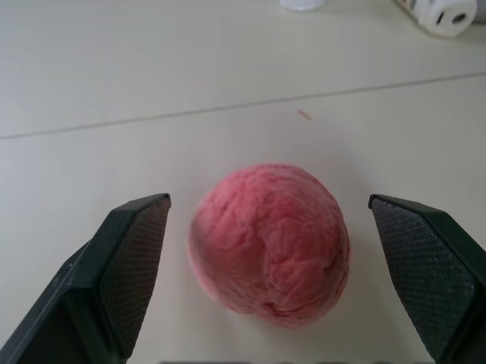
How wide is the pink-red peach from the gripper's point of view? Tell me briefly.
Approximately 2 in.
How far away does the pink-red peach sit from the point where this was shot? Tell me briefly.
3 in or so.
